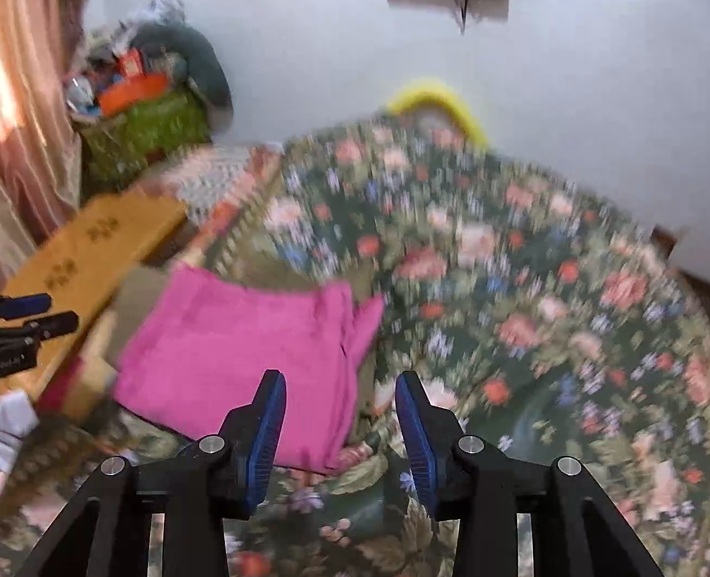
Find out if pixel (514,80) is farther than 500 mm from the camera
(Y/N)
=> Y
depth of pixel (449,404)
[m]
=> The depth is 0.208 m.
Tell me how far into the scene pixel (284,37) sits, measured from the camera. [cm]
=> Looks like 103.7 cm.
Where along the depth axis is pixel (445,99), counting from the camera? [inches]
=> About 41.9 in.
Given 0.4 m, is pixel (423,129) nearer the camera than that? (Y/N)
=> N
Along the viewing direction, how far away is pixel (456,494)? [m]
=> 0.064 m, roughly.
